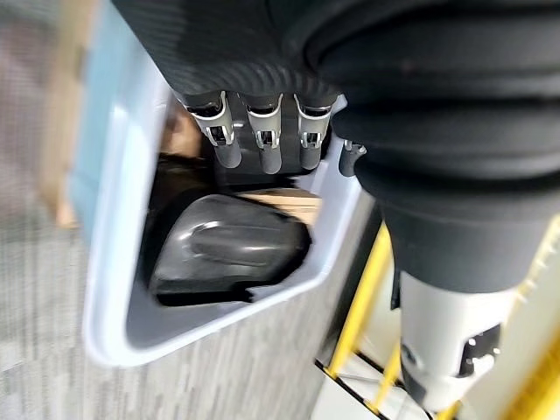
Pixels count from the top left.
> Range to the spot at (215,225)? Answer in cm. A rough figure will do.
25 cm
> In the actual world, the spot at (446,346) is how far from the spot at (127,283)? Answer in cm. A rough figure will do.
19 cm
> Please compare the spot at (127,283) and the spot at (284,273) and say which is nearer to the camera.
the spot at (127,283)
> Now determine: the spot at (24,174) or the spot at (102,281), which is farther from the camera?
the spot at (24,174)
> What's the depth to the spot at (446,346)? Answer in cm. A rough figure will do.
7 cm
